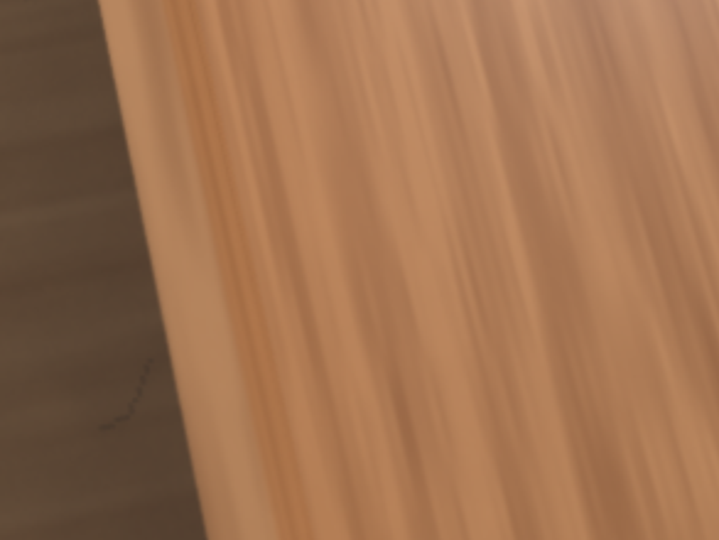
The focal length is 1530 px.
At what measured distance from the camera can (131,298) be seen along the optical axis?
173mm

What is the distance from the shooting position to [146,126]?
118 mm

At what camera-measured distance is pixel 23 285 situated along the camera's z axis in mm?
174

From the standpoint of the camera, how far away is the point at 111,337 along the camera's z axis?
172 mm
